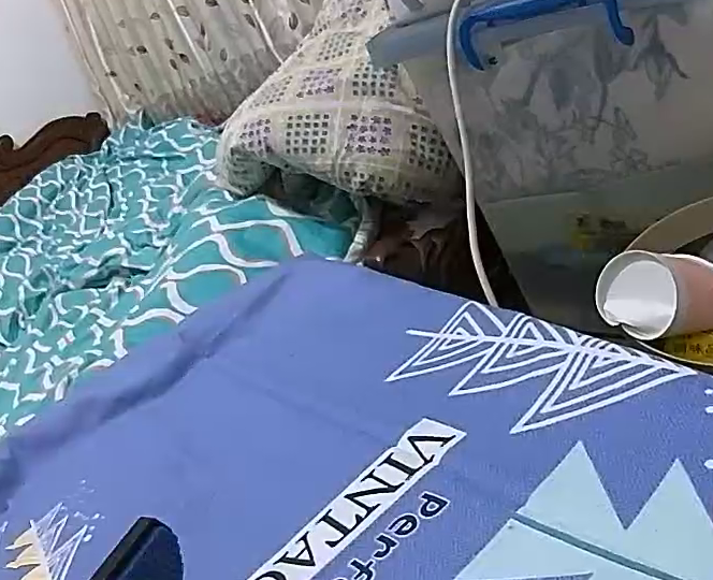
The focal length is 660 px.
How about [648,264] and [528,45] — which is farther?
[528,45]

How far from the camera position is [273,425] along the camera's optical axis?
1.422ft

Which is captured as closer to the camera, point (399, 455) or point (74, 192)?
point (399, 455)

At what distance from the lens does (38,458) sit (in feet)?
1.939

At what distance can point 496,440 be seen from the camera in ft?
1.028

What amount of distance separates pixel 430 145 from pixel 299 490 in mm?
457

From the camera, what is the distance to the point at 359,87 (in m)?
0.728

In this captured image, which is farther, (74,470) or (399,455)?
(74,470)

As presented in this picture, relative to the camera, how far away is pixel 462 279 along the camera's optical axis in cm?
73.6

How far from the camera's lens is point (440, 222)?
798mm

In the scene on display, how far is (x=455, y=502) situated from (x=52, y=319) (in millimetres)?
1082

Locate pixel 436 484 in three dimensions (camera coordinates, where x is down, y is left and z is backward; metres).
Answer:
(0.093, -0.037, -0.306)

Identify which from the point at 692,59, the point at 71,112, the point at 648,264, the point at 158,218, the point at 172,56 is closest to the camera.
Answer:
the point at 648,264

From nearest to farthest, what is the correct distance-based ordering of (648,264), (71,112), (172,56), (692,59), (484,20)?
(648,264) → (692,59) → (484,20) → (172,56) → (71,112)

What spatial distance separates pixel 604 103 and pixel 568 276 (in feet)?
0.689

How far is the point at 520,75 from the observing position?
0.535 m

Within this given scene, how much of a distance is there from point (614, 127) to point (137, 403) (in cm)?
49.3

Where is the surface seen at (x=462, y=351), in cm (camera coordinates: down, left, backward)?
(3.8, -6.5, -40.2)

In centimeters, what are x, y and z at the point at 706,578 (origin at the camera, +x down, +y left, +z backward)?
(10.1, -12.1, -19.2)

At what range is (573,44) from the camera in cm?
48.3

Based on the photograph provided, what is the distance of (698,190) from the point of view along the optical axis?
0.494m

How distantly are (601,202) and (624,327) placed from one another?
0.839 feet

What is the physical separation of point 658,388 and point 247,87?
1.738m
